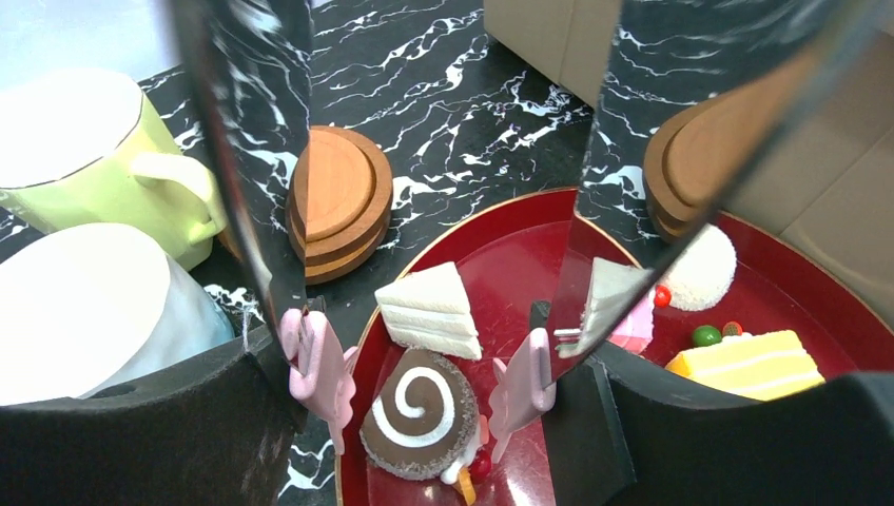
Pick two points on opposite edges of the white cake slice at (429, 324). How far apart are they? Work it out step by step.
Physical size ~ 4.2 cm
Endpoints: (414, 273), (438, 352)
Size in pixels = sqrt((438 - 414)**2 + (352 - 273)**2) = 83 px
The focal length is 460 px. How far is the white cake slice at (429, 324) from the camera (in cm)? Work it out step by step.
Depth = focal length * physical size / size in pixels = 460 * 4.2 / 83 = 23.3 cm
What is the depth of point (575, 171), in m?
0.343
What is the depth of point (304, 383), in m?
0.105
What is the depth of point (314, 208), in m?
0.278
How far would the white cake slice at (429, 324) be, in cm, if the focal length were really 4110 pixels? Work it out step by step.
Depth = focal length * physical size / size in pixels = 4110 * 4.2 / 83 = 208.0 cm
